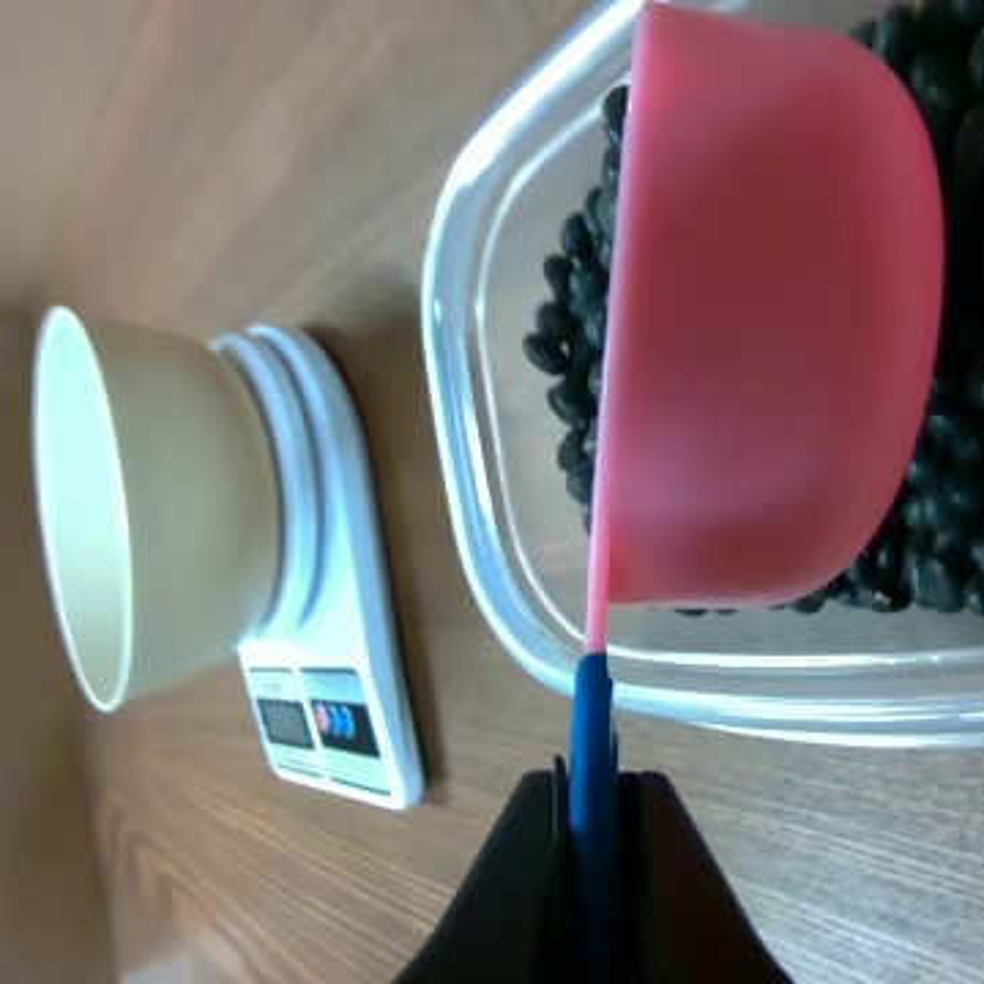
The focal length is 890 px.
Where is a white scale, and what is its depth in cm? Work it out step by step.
Position in the image: (321, 668)
Edge pixels: (263, 327), (344, 796)
Apparent size = √((344 - 263)² + (796 - 327)²) = 476 px
Real size ≈ 21.5 cm
Depth = focal length × real size / apparent size = 890 × 21.5 / 476 = 40.2 cm
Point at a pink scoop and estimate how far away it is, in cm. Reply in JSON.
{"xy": [698, 550], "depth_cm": 10.1}
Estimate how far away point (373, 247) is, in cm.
36.6
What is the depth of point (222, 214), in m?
0.496
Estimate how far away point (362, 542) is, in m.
0.365
